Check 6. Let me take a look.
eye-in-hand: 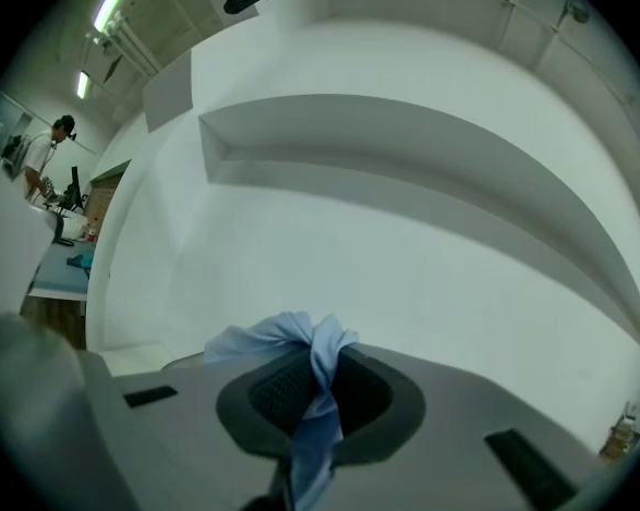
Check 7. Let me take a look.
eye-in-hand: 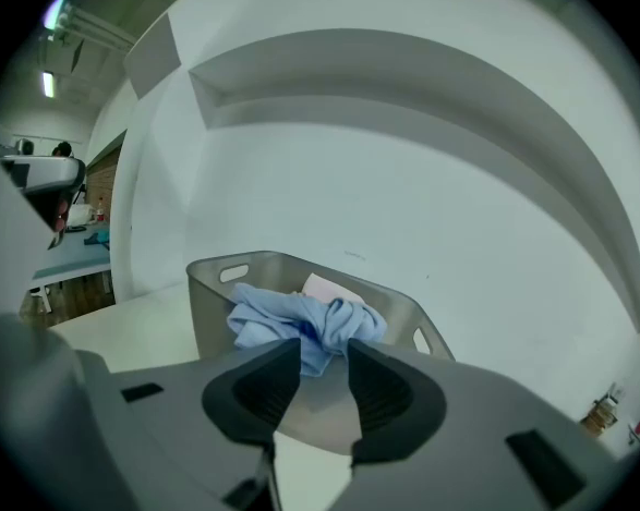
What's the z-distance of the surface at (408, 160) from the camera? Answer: The camera is 11.9 inches from the surface at (408, 160).
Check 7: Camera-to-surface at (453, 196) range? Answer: Depth: 11.3 inches.
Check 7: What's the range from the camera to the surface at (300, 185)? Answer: 14.5 inches, roughly.
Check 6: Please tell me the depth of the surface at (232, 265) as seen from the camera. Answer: The depth is 14.9 inches.
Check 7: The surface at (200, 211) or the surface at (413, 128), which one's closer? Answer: The closer one is the surface at (413, 128).
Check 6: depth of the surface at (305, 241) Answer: It's roughly 14.0 inches from the lens.
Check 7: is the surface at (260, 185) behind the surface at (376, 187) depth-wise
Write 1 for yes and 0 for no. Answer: 1
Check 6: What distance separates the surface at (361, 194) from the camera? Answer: About 13.9 inches from the camera.
